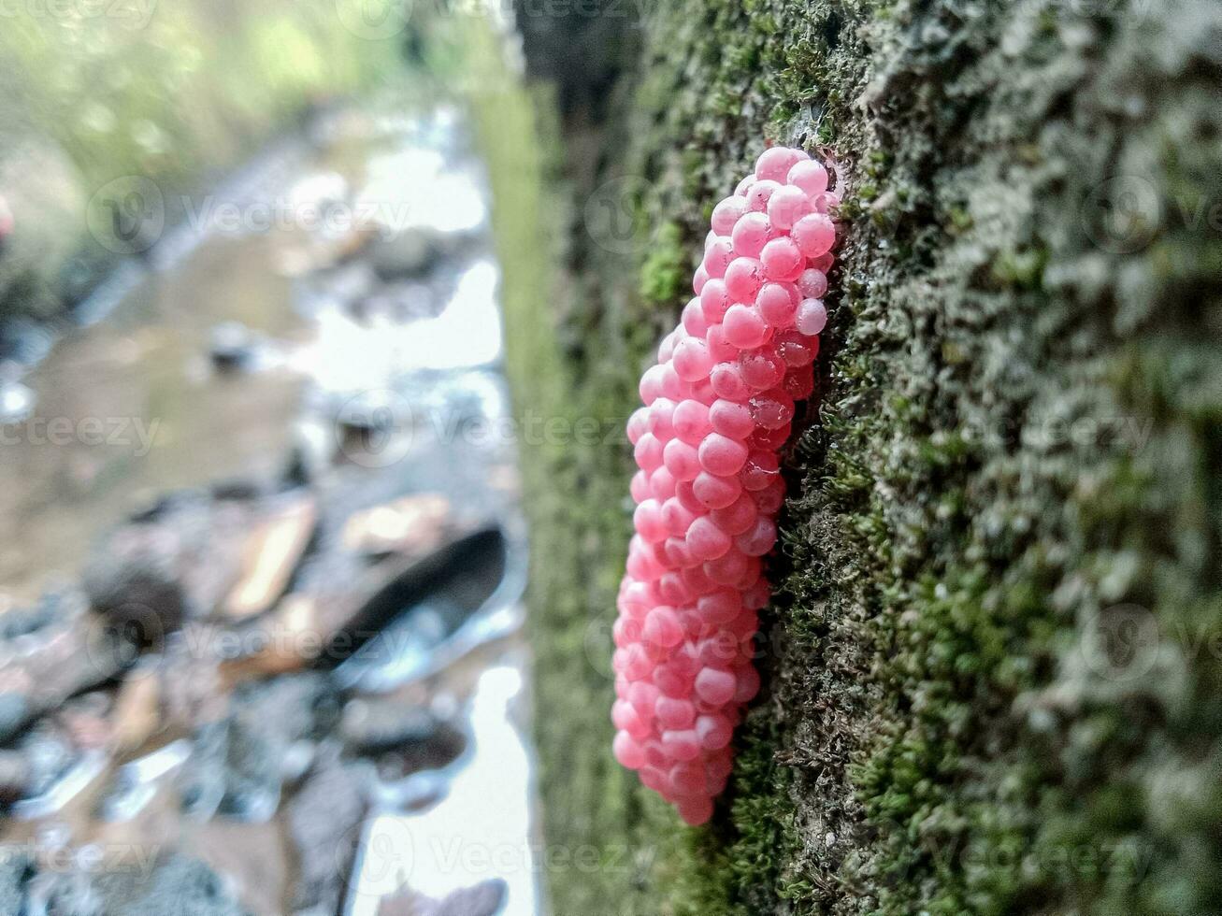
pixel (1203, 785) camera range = 255 millimeters.
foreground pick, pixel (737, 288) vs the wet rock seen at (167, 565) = Pixel (737, 288).
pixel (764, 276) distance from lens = 387 millimeters.
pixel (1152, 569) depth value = 269 millimeters.
